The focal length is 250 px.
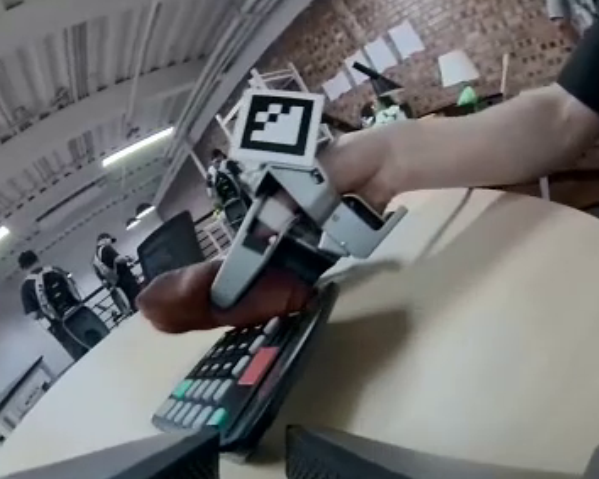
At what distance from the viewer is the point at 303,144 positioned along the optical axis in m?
0.201

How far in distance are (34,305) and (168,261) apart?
57.20 inches

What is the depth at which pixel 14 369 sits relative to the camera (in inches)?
95.16

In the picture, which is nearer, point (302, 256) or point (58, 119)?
point (302, 256)

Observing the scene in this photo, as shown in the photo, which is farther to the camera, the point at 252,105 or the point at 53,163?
the point at 53,163

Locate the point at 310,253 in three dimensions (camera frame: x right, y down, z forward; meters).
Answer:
(0.010, 0.012, 0.238)

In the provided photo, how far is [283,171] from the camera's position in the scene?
0.201 m

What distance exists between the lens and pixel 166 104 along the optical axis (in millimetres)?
3796

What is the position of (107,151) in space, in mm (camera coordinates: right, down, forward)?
(-3307, -1781, 3836)

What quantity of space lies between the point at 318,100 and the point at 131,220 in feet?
19.809

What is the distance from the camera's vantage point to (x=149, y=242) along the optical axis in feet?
4.162

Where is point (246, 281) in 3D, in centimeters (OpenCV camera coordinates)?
(-4.5, 3.5, 21.2)

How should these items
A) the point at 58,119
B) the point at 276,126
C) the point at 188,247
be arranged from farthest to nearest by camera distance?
1. the point at 58,119
2. the point at 188,247
3. the point at 276,126

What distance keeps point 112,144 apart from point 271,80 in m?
3.083

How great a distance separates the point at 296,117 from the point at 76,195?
5.551 meters

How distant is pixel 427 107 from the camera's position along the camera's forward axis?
7.632 ft

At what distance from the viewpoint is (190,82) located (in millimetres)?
3314

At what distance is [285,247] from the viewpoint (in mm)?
227

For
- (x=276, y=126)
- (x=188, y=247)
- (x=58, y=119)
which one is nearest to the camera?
(x=276, y=126)

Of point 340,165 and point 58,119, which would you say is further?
point 58,119

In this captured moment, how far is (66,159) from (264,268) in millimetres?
4747

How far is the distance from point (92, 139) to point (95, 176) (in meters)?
1.024

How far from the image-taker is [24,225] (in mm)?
2996
